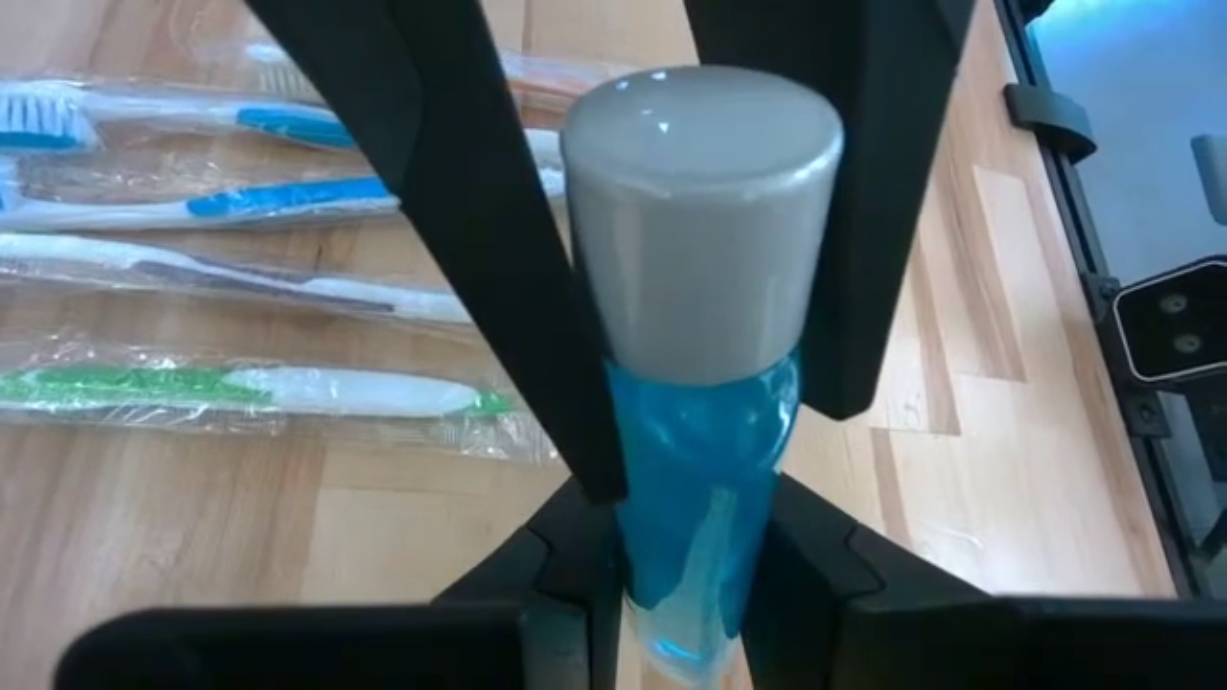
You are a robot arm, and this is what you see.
Suppose the image is mirrored across its vertical midline. Is the toothbrush at pixel (x=125, y=261) then left or right of centre?
A: right
B: left
Answer: A
If the image were flipped so that left becomes right, which side of the toothbrush at pixel (x=125, y=261) would the blue tube at pixel (x=704, y=432) be on, right or left?
A: left
B: right
Answer: A
If the true camera distance of the white cap at pixel (x=700, y=144) were mistakenly recorded as the distance of the toothbrush at pixel (x=125, y=261), would the recorded value for the toothbrush at pixel (x=125, y=261) be too high or too low?
A: too low
B: too high
Answer: A
If this scene were split into depth-ordered layers for compositing, would the layer for the toothbrush at pixel (x=125, y=261) sit below the layer for the blue tube at pixel (x=704, y=432)?
A: yes
B: no
Answer: A
If the items were listed from top to bottom as they appear in the image, would the toothbrush at pixel (x=125, y=261) come after the blue tube at pixel (x=704, y=432)?
A: yes
B: no
Answer: B
